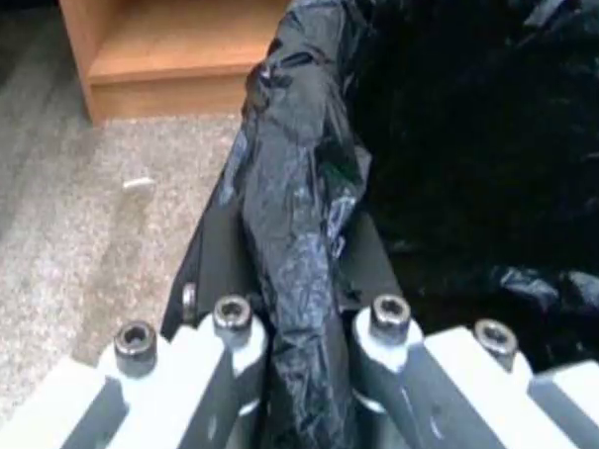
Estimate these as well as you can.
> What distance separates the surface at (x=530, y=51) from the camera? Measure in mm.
Somewhere near 191 millimeters.
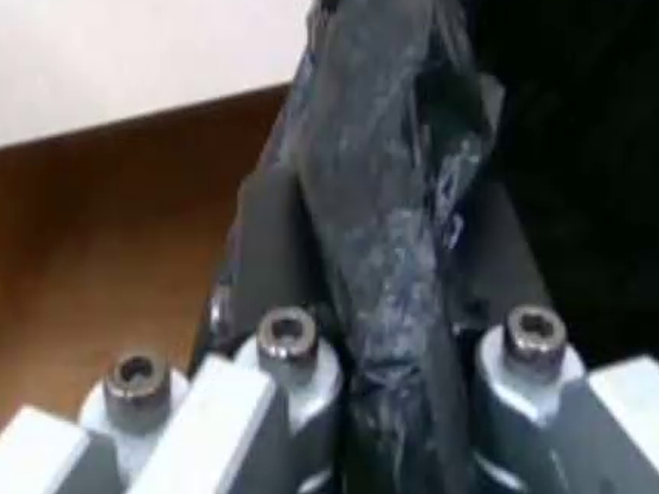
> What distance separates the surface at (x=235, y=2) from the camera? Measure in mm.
Somewhere near 330 millimeters.
